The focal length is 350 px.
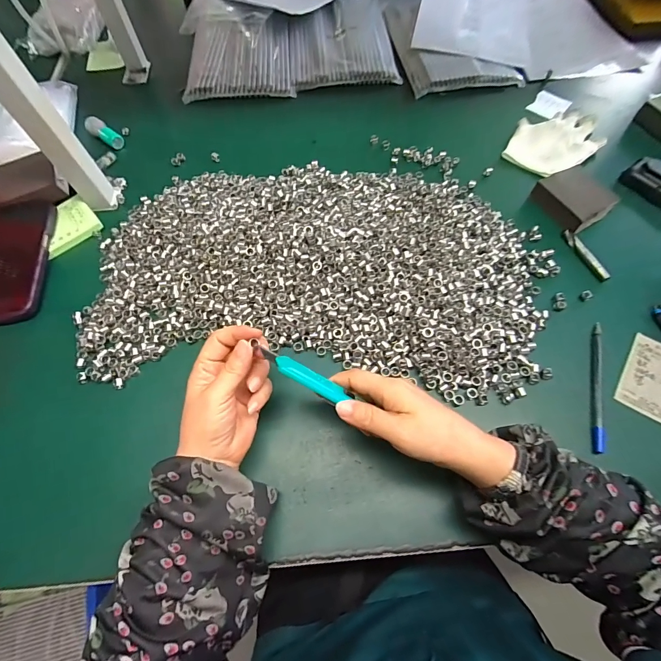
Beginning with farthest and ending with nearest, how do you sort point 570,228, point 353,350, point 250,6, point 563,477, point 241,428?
point 250,6 → point 570,228 → point 353,350 → point 241,428 → point 563,477

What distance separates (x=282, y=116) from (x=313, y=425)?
0.519m

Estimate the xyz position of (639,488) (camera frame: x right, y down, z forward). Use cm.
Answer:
(24.0, 12.2, 27.4)

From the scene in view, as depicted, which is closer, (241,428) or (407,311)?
(241,428)

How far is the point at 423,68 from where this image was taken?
1.961 ft

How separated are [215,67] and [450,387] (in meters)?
0.654

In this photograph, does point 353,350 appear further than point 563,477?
Yes

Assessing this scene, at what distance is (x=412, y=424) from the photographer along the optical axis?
25.6 cm

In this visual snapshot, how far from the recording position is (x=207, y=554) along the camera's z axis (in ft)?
0.873

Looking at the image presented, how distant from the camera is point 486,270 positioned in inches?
16.44

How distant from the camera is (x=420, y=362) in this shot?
0.368 meters

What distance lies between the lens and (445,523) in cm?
31.1

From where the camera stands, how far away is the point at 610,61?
0.674 m

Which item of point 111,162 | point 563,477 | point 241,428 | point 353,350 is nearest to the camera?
point 563,477

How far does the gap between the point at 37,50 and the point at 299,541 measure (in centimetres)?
93.6

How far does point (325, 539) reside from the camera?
307 mm

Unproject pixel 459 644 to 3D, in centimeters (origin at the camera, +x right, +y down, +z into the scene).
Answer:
(9.0, 22.0, 24.7)

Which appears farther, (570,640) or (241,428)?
(570,640)

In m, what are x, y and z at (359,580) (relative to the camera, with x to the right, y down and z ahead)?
(0.031, 0.270, 0.381)

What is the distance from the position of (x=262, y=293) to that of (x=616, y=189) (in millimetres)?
533

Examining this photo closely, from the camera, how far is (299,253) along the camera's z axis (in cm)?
40.4

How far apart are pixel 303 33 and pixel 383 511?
78.4 cm

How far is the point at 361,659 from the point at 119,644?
0.545 feet
